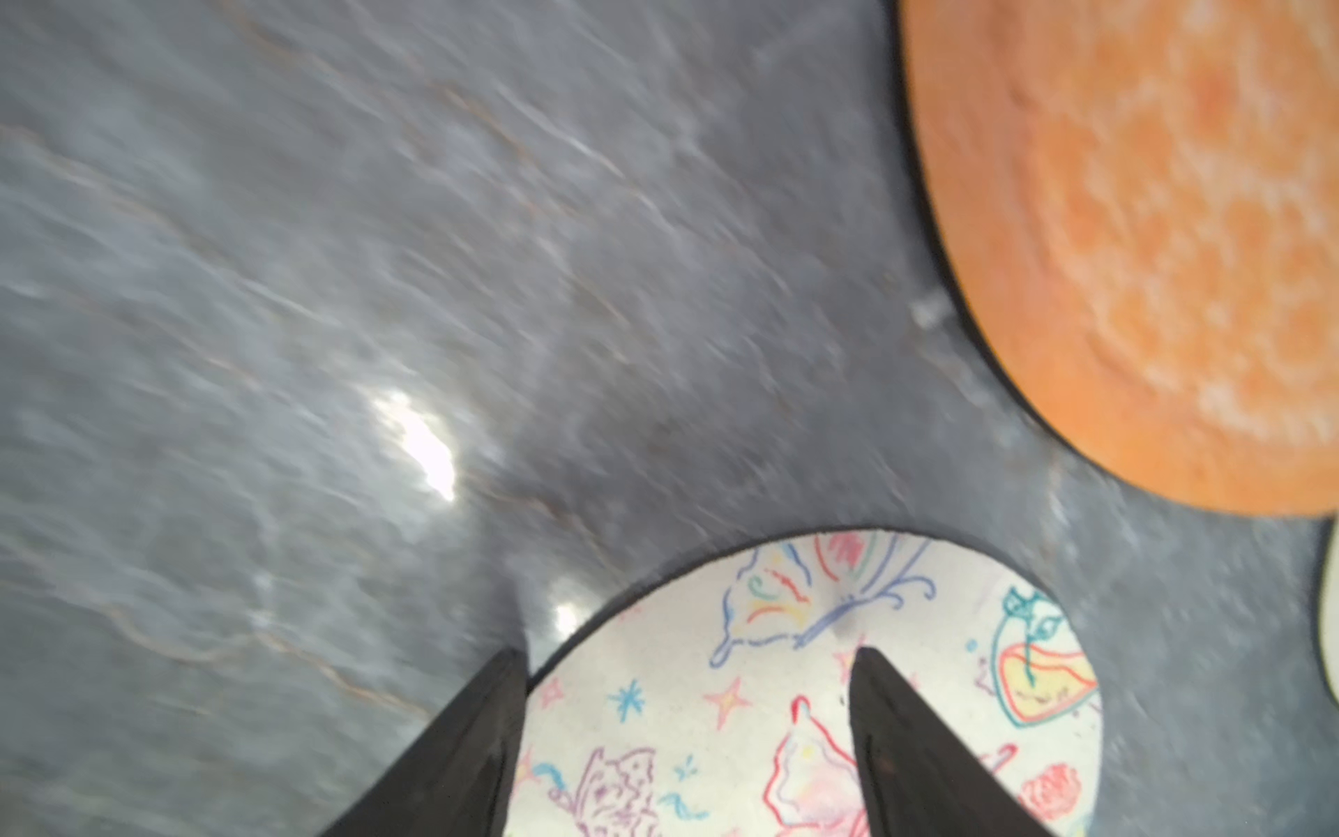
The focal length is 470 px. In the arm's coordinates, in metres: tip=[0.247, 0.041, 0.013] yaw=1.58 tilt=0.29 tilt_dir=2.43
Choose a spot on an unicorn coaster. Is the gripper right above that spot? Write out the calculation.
Unicorn coaster: at (685, 734)
Where the gripper would land: (669, 663)
Error right in the image ≈ 0.003 m
Error up in the image ≈ -0.017 m
Image right, in the arm's axes = (cos(yaw), sin(yaw)) = (cos(1.58), sin(1.58)) = (-0.009, 1.000)
Image up, in the arm's axes = (-sin(yaw), cos(yaw)) = (-1.000, -0.009)
Move = error right × image right + error up × image up = 0.003 × (-0.009, 1.000) + (-0.017) × (-1.000, -0.009) = (0.017, 0.003) m
New position = tip + move = (0.247, 0.041) + (0.017, 0.003) = (0.264, 0.044) m
Distance to move = √(0.017² + 0.003²) = 0.017 m
Lined up (within 0.02 m)? 0.017 < 0.02, so yes
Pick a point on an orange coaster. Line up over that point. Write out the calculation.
Orange coaster: at (1127, 134)
Where the gripper would land: (669, 663)
Error right in the image ≈ 0.086 m
Error up in the image ≈ 0.097 m
Image right, in the arm's axes = (cos(yaw), sin(yaw)) = (cos(1.58), sin(1.58)) = (-0.009, 1.000)
Image up, in the arm's axes = (-sin(yaw), cos(yaw)) = (-1.000, -0.009)
Move = error right × image right + error up × image up = 0.086 × (-0.009, 1.000) + 0.097 × (-1.000, -0.009) = (-0.098, 0.085) m
New position = tip + move = (0.247, 0.041) + (-0.098, 0.085) = (0.149, 0.126) m
Distance to move = √((-0.098)² + 0.085²) = 0.130 m
Already lined up (within 0.02 m)? 0.130 ≥ 0.02, so no
